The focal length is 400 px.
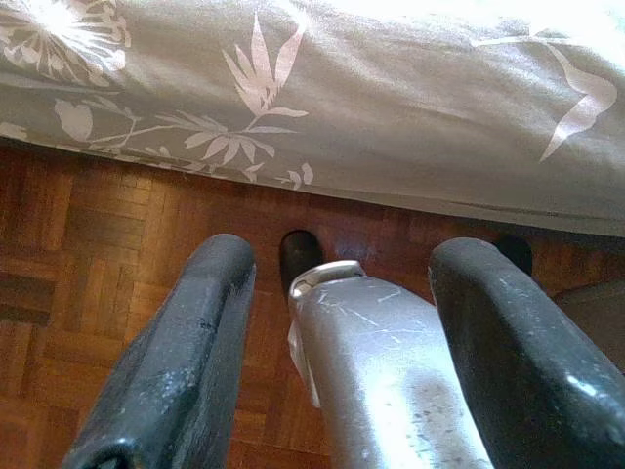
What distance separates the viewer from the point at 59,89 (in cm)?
27.0

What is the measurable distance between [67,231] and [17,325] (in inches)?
7.27

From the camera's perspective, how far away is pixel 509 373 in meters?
0.07

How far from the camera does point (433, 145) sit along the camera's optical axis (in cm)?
26.1

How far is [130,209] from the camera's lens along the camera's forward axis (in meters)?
0.66

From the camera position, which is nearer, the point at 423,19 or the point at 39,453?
the point at 423,19

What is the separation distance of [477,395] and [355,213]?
590 mm

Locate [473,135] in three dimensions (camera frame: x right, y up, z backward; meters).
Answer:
(0.103, 0.063, -0.252)

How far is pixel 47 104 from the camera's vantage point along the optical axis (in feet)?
0.95

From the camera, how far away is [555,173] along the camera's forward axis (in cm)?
27.0

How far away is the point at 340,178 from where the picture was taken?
32.3 centimetres

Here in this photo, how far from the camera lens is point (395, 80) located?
23.5 cm

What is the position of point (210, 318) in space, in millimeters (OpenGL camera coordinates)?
(-17, -14, -65)

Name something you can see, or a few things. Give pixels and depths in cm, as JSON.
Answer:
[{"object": "parquet floor", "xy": [99, 254], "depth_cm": 65.9}]

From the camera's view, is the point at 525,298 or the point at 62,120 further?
the point at 62,120

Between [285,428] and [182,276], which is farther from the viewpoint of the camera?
[285,428]

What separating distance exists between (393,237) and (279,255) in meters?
0.19

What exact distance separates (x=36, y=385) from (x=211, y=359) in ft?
2.60
